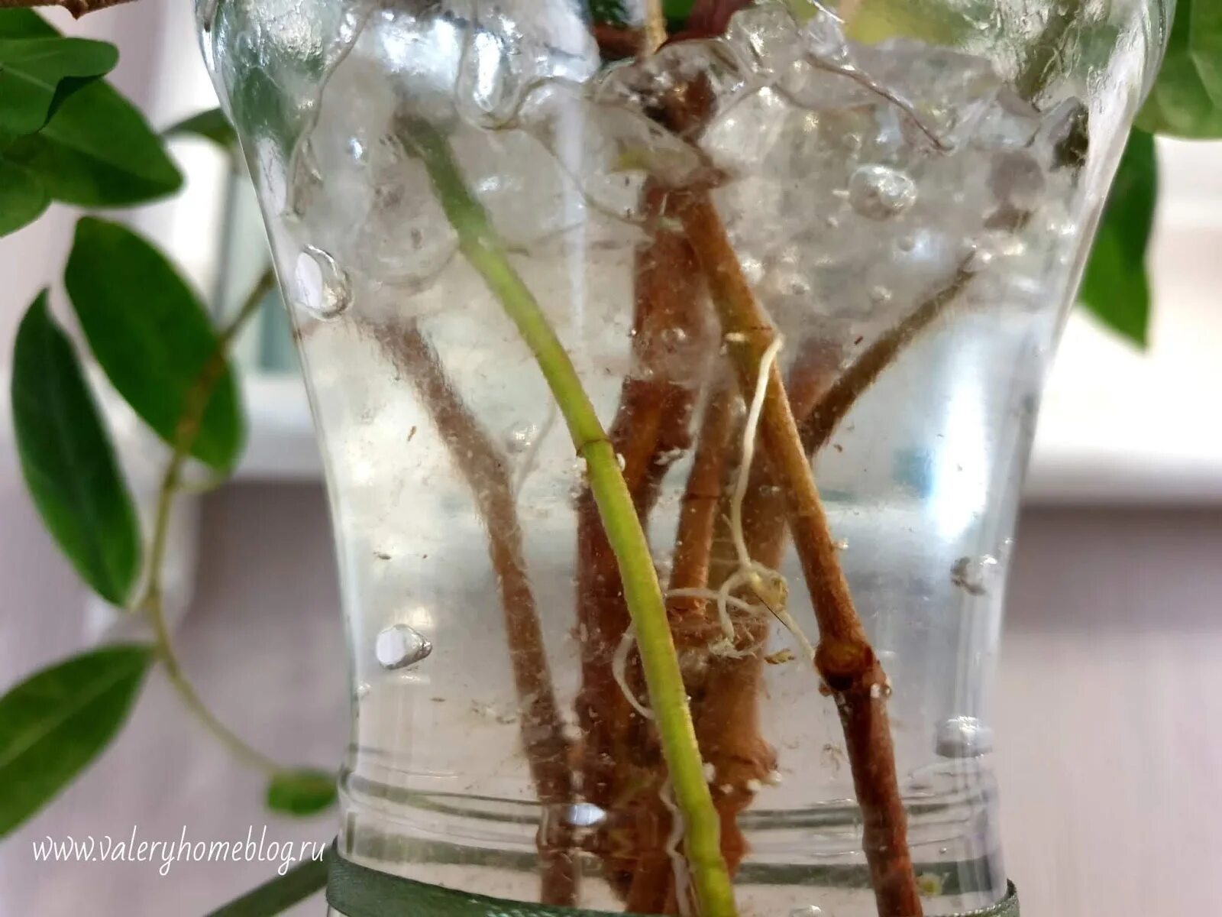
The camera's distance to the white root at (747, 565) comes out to 12 cm.
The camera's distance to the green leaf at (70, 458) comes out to 19 cm.
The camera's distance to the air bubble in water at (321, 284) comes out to 13 cm.
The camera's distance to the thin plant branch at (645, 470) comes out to 12 cm.
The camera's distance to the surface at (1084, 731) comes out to 23 cm.
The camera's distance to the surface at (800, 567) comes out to 12 cm.
